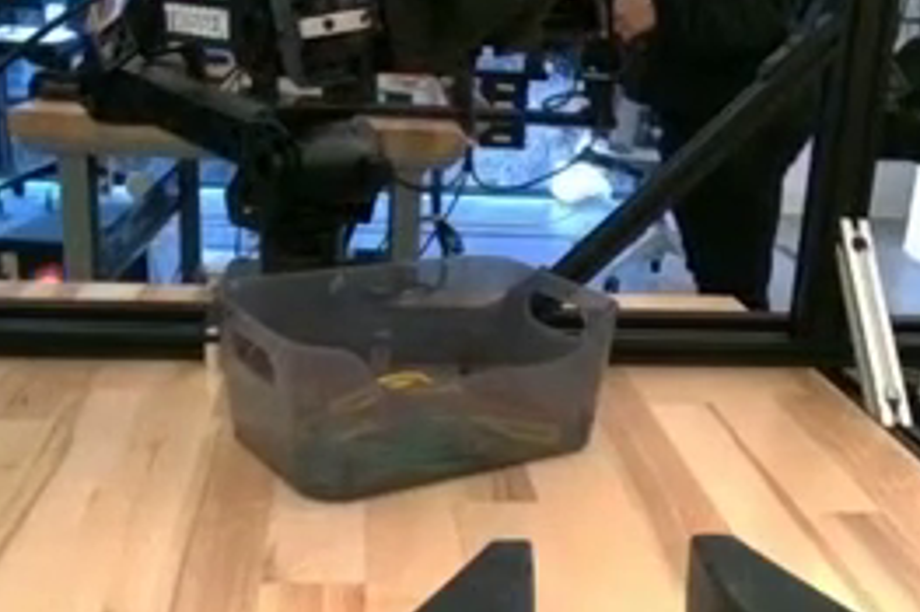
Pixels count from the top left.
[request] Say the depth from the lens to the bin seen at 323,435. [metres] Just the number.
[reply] 0.542
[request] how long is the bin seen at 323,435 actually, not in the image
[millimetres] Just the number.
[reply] 206
